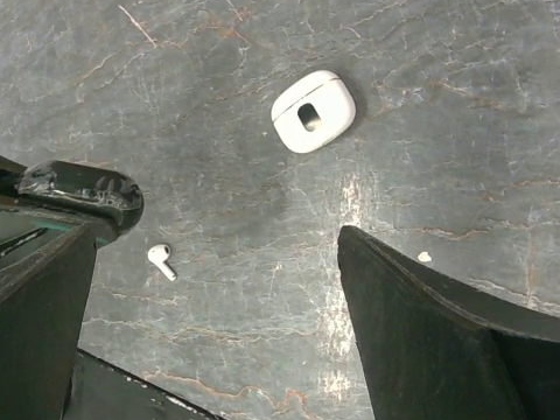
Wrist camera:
What distance is the white charging case seen at (315, 110) from the camera at? (Unit: cm) Format: JSON Answer: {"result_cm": 28.9}
how far left or right do the fingers have to go to be in line with the white charging case seen at (315, 110)
(Unit: cm) Format: JSON Use signs: + is right. Answer: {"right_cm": 6.2}
